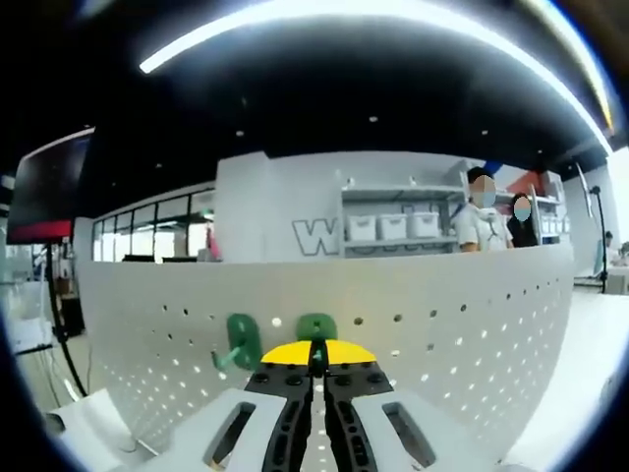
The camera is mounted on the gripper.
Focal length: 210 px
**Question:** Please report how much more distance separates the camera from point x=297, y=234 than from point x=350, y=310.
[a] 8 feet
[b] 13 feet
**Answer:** [a] 8 feet

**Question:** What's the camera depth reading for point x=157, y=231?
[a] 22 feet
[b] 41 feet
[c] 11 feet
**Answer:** [c] 11 feet

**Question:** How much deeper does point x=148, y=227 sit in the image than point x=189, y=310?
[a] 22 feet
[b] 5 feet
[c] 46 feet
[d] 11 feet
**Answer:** [d] 11 feet

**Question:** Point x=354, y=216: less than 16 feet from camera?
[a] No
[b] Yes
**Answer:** [b] Yes

